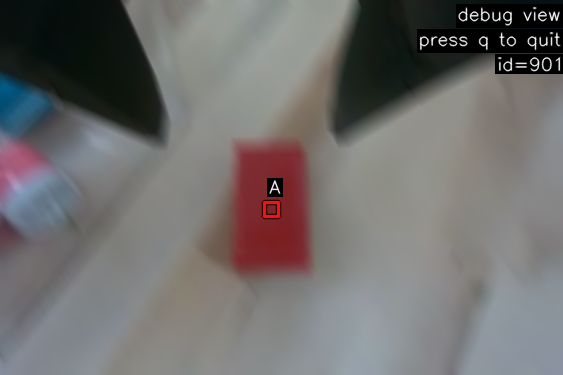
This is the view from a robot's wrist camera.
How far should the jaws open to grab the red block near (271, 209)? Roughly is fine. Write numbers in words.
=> Four centimetres.
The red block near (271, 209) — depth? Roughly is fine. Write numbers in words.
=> Seventeen centimetres.
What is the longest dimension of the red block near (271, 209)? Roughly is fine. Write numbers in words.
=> Seven centimetres.
